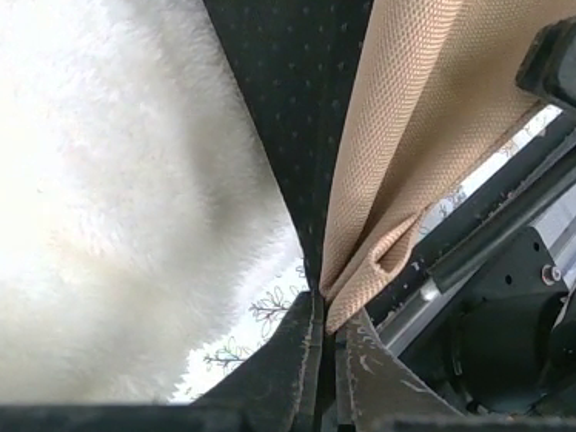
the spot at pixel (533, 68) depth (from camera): 11 centimetres.
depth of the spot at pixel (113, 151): 15 centimetres.
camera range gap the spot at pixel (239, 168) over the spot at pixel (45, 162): 3 centimetres.
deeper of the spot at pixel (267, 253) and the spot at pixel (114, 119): The spot at pixel (267, 253).
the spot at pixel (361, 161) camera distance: 12 centimetres.
